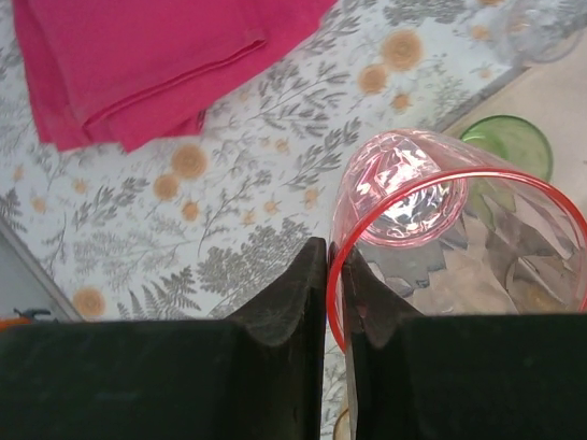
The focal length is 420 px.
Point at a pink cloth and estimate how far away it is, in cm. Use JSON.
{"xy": [152, 23], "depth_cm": 41.4}
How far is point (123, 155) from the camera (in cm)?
48.0
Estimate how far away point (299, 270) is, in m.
0.11
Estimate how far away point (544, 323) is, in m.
0.03
